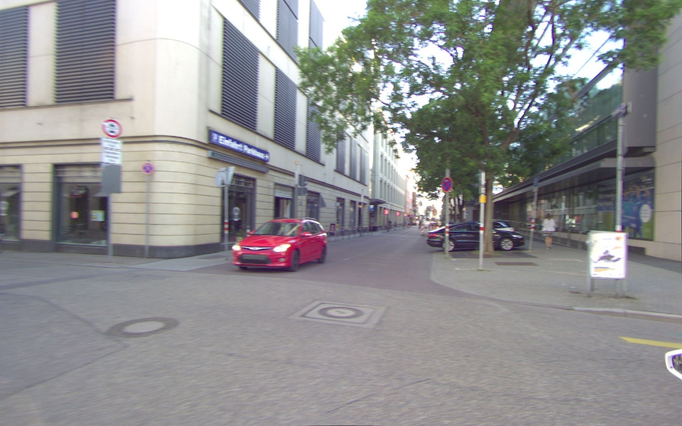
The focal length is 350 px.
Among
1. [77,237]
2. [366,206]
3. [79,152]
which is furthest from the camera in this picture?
[366,206]

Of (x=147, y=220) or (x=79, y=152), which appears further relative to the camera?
(x=79, y=152)

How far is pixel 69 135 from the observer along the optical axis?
13735mm

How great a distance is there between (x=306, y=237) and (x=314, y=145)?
16.6 meters

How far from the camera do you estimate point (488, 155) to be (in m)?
15.2

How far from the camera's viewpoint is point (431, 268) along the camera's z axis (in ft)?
35.0

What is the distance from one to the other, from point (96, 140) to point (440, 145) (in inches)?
533

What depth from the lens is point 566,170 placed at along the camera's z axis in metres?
17.5

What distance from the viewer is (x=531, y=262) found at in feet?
36.8

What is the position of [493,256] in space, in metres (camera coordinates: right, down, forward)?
(5.68, 1.47, 13.24)

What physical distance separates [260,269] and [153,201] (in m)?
5.94

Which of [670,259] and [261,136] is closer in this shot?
[670,259]

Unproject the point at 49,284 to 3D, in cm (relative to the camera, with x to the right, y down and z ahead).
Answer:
(-579, 131, 688)

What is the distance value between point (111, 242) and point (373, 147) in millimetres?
44089

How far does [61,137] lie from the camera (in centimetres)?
1391

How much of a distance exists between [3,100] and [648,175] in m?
26.7

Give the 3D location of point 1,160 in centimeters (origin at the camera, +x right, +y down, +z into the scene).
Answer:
(-1440, -221, 1474)

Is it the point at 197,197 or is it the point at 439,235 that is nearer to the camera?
the point at 197,197

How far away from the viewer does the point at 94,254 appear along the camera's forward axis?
13182 mm

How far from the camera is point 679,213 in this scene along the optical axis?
1215 cm

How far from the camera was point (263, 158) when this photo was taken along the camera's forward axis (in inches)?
728

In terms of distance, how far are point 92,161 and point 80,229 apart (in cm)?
443

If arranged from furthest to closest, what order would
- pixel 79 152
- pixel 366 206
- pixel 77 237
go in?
pixel 366 206 → pixel 77 237 → pixel 79 152
